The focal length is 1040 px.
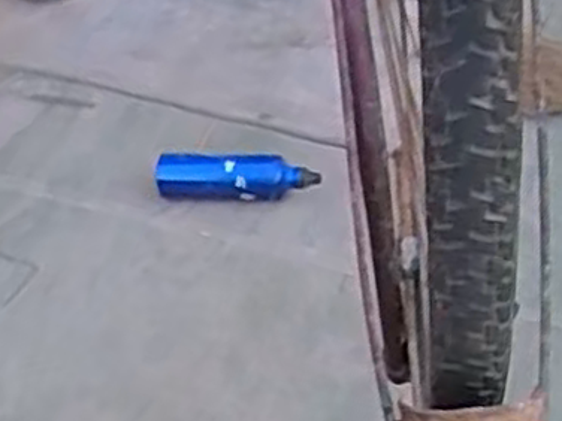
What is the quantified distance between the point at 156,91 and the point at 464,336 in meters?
1.46

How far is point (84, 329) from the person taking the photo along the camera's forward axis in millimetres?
1439

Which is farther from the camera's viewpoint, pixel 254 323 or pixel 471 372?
pixel 254 323

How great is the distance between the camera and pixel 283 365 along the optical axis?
1351 mm

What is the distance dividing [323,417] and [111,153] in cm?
69.3

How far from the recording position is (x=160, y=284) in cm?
148.3

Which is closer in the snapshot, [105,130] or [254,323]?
[254,323]

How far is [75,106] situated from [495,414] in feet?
5.10

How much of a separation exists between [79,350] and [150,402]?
15.5cm

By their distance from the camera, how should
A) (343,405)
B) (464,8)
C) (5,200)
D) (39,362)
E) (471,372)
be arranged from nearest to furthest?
(464,8) < (471,372) < (343,405) < (39,362) < (5,200)

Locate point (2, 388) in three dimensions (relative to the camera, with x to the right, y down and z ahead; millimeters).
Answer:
(-362, 234, 1395)

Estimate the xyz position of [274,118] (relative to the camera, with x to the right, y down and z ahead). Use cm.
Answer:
(-1.0, -14.8, 168.7)

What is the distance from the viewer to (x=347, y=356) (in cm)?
131.6

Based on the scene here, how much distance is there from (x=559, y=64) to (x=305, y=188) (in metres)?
0.43

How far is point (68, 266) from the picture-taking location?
59.70 inches

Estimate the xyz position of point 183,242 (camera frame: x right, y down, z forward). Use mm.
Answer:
(-141, 47, 1531)

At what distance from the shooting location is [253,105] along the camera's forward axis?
177.6 cm

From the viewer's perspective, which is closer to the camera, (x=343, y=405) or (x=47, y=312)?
(x=343, y=405)

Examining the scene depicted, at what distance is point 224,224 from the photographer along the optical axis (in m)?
1.55

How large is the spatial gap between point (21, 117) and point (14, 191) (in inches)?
9.43

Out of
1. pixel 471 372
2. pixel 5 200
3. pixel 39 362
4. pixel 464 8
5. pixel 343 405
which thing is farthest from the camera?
pixel 5 200

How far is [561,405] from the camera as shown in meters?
1.20

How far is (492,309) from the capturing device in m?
0.36
